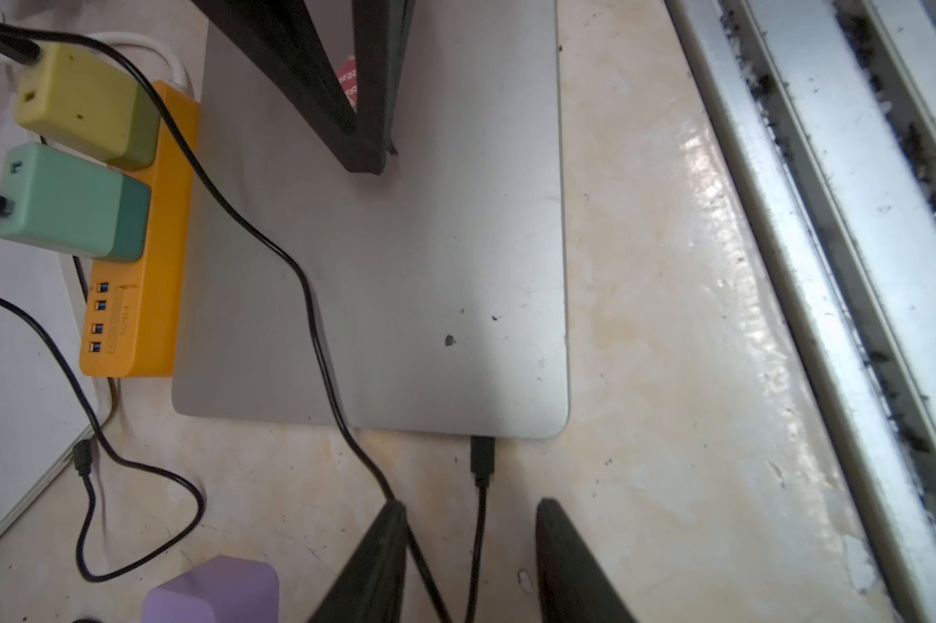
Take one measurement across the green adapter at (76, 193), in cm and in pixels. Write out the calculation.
True size ≈ 4.2 cm
Endpoints: (63, 252), (84, 159)
Size in the image = √((84 − 63)² + (252 − 159)²) = 95 px
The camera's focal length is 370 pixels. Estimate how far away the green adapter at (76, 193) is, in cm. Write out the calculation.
Distance = focal length × true size ÷ size in the image = 370 × 4.2 ÷ 95 = 16.4 cm
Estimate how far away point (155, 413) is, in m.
0.222
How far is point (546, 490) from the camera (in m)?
0.141
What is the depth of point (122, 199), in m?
0.189
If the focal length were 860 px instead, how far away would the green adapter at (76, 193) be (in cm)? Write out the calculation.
Distance = focal length × true size ÷ size in the image = 860 × 4.2 ÷ 95 = 38.0 cm
